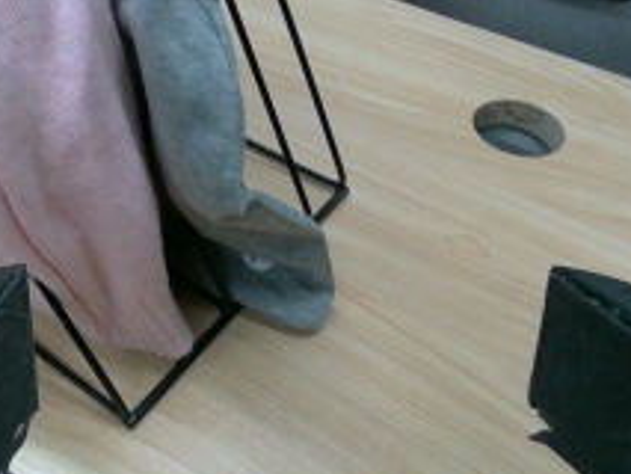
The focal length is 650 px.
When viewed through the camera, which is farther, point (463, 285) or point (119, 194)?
point (463, 285)

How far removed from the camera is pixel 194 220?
209mm

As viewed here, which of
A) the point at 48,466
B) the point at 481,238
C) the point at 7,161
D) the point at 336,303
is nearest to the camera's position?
the point at 7,161

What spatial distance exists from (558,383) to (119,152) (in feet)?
0.451

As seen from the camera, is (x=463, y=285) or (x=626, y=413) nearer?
(x=626, y=413)

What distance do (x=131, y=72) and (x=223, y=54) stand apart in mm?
28

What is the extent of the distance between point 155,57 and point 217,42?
1.9cm

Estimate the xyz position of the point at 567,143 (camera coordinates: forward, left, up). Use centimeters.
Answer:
(37.1, -13.4, 5.0)

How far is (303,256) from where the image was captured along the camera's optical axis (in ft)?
0.799

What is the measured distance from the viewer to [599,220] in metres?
0.333

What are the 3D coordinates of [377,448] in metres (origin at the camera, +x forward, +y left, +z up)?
(0.241, -0.022, -0.079)

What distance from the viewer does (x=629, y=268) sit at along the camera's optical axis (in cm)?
31.4

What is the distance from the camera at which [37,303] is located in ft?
0.868

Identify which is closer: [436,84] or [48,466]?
[48,466]

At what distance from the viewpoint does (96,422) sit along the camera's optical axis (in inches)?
9.20

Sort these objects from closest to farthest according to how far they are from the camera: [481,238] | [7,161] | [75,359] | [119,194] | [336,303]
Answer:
1. [7,161]
2. [119,194]
3. [75,359]
4. [336,303]
5. [481,238]

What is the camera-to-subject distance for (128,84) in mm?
188

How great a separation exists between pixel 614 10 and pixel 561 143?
1482mm

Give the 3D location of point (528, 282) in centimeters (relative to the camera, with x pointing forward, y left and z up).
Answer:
(30.2, -9.4, -2.1)

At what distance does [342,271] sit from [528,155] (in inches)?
5.36

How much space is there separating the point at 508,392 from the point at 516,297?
49mm

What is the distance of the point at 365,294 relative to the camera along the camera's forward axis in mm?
288

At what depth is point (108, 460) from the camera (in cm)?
22.5
